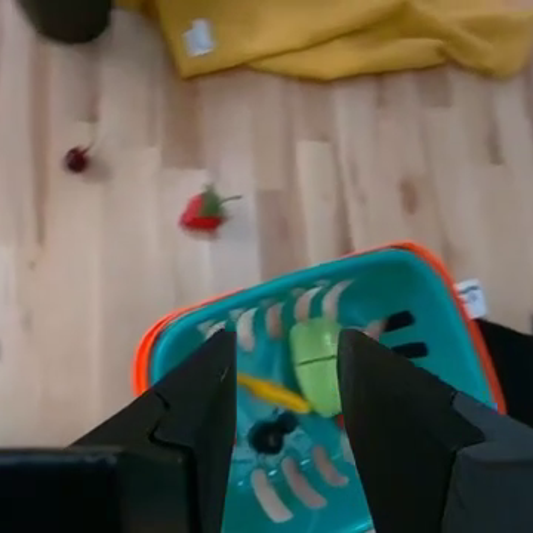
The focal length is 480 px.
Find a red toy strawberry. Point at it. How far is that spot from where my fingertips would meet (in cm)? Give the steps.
Where the fingertips would meet: at (296, 354), depth ≈ 11.0 cm
Red toy strawberry: at (205, 216), depth ≈ 39.6 cm
Ahead = object depth − fingertip depth = 39.6 − 11.0 = 28.6 cm
Right of the fingertips ≈ -4.9 cm
Down from the fingertips ≈ -6.3 cm
Total distance = √(ahead² + right² + down²) = √(28.6² + (-4.9)² + (-6.3)²) = 29.7 cm
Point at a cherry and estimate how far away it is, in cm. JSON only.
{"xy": [76, 157], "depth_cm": 40.0}
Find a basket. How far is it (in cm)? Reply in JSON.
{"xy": [296, 493], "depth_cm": 35.9}
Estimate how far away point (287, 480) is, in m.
0.375
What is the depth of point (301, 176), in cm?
45.1
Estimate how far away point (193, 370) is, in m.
0.081
